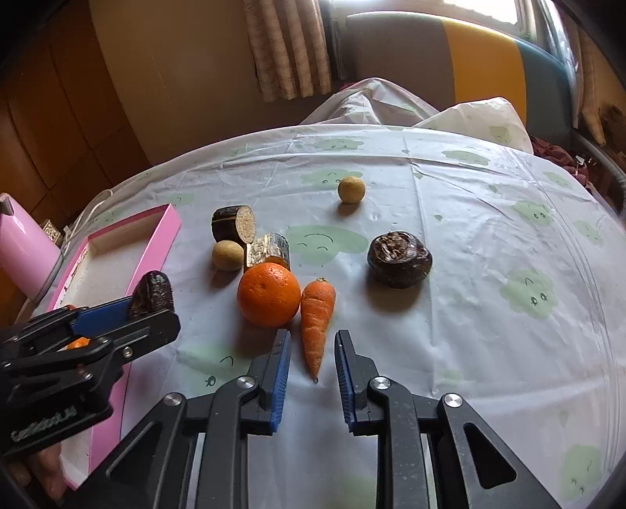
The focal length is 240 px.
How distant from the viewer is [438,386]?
0.108 m

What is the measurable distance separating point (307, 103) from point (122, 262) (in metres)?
1.045

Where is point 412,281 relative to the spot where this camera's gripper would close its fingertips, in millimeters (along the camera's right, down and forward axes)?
(62, -31, 12)

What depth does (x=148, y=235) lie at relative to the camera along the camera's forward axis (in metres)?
0.247

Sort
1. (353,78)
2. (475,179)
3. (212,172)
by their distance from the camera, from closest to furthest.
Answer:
(475,179)
(212,172)
(353,78)

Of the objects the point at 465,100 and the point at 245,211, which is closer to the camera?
the point at 245,211

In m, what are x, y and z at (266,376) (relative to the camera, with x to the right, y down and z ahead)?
(-0.016, 0.038, 0.081)

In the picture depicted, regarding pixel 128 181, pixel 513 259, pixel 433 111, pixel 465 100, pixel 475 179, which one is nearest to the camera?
pixel 513 259

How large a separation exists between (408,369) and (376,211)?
5.48 inches

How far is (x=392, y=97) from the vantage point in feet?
1.680

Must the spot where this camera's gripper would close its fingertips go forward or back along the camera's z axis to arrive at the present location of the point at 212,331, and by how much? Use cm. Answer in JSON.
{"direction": "forward", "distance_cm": 2.7}

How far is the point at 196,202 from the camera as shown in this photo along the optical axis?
276 millimetres

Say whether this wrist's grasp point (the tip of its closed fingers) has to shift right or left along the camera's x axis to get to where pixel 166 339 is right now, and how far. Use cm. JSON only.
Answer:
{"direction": "left", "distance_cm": 7.9}

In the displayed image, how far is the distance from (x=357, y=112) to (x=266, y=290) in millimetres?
497

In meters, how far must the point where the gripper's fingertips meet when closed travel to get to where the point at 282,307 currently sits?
0.024

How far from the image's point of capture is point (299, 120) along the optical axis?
39.64 inches

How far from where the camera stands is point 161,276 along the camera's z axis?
0.124 meters

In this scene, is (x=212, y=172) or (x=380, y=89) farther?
(x=380, y=89)

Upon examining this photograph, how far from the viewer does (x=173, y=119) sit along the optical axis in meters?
1.076

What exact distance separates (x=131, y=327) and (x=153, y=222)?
20.2 centimetres

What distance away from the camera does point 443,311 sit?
136mm

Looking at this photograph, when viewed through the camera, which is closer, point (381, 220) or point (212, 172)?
point (381, 220)

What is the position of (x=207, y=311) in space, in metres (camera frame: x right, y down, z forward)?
(-0.078, 0.028, 0.168)

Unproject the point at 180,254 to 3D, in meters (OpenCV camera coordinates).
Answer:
(-0.132, -0.019, 0.218)

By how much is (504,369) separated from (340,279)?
5.03 inches

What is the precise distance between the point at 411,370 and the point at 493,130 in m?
0.537

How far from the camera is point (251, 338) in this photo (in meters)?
0.148
